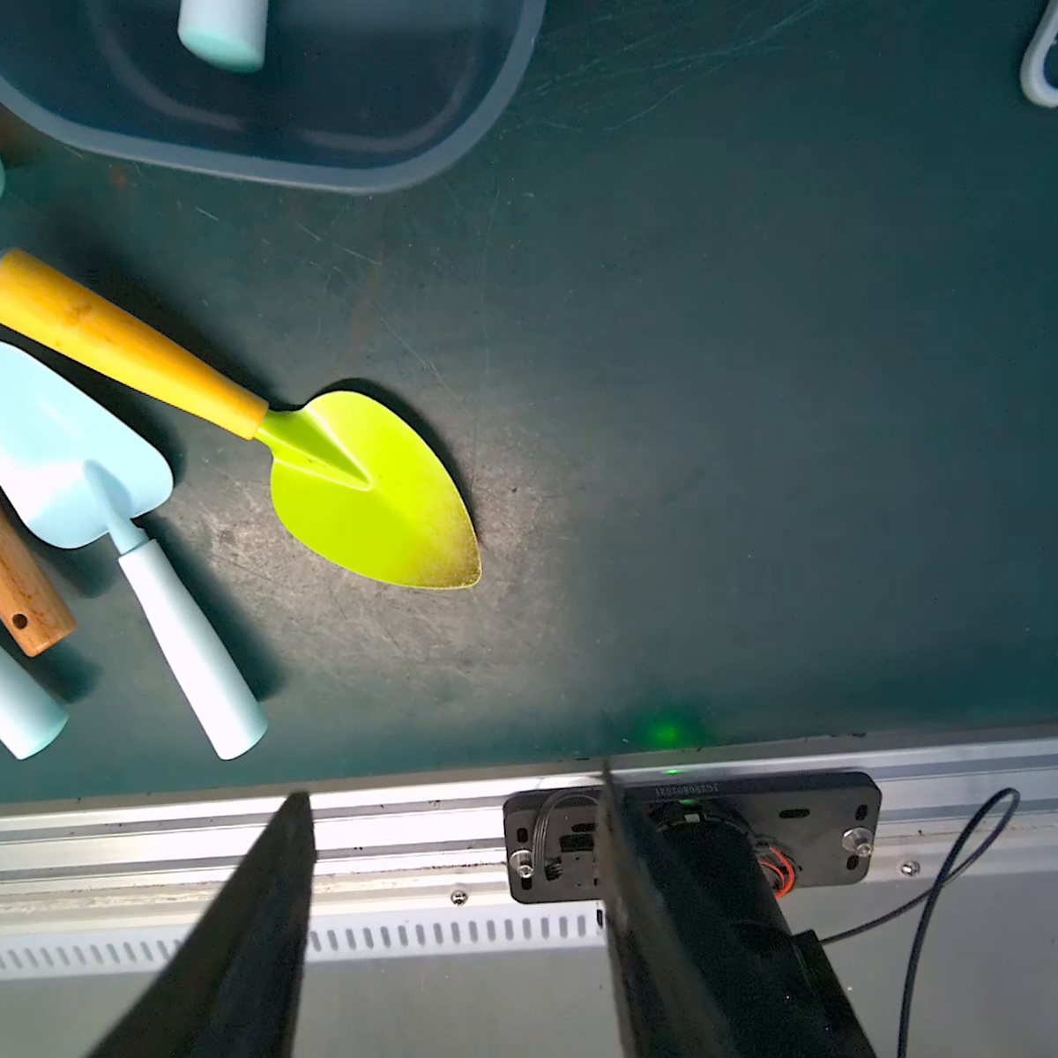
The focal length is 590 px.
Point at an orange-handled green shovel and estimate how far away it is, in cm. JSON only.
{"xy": [365, 490], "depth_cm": 26.4}
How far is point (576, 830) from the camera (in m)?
0.321
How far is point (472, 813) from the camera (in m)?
0.334
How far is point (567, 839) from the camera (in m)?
0.322
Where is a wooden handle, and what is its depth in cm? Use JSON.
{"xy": [29, 295], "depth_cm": 20.7}
